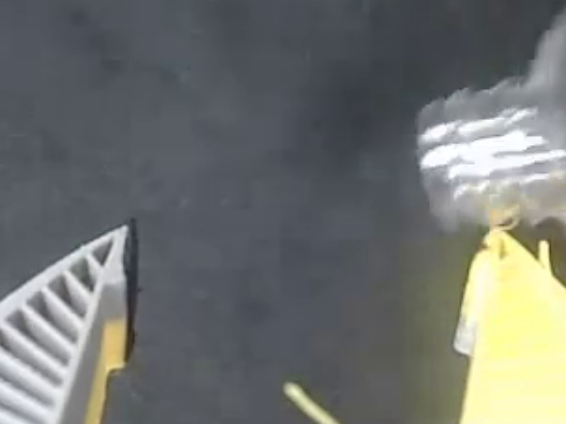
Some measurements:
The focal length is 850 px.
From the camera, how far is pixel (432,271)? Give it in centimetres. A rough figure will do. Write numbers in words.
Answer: sixteen centimetres
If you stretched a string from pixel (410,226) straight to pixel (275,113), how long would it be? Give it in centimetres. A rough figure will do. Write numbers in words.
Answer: three centimetres
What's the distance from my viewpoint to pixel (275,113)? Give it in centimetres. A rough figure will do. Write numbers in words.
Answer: sixteen centimetres
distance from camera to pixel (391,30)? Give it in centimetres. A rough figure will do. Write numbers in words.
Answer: fifteen centimetres
